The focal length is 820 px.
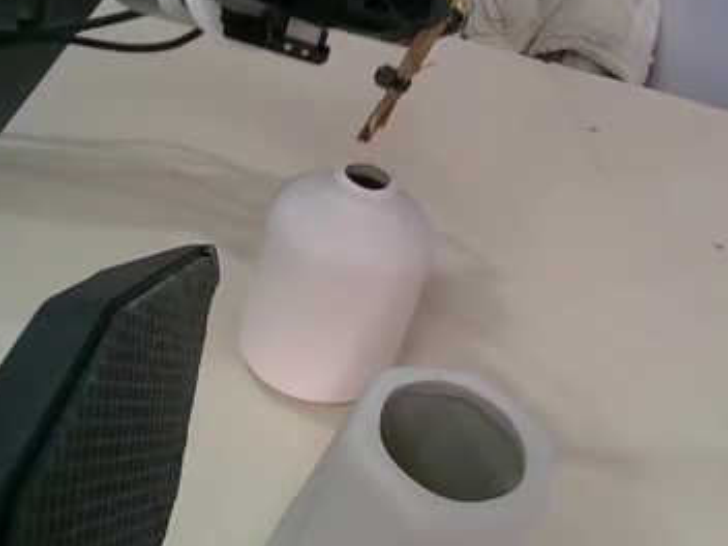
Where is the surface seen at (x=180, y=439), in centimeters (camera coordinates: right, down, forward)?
(-2.0, 1.8, 9.4)

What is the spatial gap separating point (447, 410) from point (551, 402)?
0.245 metres

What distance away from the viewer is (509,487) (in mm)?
171

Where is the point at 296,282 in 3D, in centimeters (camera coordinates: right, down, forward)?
(-2.6, 0.3, 33.5)

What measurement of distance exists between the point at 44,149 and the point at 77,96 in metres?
0.063

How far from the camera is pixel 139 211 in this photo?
440mm

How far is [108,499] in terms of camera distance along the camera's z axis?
74 mm

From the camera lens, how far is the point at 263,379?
0.376 metres

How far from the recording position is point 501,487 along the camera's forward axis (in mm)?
173

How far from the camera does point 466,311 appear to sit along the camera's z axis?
0.448 meters

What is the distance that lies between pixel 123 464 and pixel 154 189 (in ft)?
1.295

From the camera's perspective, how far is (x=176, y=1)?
1.159 feet

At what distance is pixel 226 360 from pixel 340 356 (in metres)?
0.058

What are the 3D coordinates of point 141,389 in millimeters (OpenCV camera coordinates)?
(-21, 11, 82)

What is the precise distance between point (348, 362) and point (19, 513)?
0.968 ft

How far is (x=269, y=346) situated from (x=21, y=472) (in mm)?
298

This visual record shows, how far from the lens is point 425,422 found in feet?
0.594

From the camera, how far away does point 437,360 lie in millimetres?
412
